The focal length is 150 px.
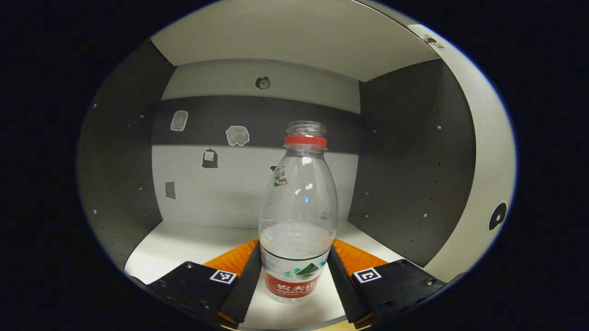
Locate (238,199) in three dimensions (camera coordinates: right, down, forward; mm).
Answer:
(-113, 75, 280)

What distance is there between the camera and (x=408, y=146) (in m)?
0.195

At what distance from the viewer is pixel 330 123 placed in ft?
0.976

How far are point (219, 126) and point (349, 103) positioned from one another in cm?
29.1

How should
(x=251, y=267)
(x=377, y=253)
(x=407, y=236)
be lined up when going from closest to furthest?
(x=251, y=267) < (x=407, y=236) < (x=377, y=253)

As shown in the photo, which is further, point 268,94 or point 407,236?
point 268,94

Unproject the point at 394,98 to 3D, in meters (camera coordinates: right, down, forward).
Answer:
(0.200, -0.156, 0.209)

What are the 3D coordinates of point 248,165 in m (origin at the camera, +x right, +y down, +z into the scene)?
(-0.086, -0.004, 0.272)

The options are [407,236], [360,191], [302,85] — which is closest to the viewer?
[407,236]

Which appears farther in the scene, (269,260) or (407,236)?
(407,236)

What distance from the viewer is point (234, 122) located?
249mm

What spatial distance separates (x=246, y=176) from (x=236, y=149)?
6.4cm

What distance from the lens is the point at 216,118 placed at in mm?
239

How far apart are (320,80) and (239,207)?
362mm

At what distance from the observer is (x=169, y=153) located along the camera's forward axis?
0.724 feet

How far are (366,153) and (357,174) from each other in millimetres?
64

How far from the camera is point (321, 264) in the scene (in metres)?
0.089

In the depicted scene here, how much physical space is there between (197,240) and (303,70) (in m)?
0.470

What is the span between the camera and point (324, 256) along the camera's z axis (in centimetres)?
9.0

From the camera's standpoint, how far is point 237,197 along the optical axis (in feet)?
0.914

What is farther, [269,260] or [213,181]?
[213,181]

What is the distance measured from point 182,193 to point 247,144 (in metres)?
0.188

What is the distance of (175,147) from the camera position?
223mm
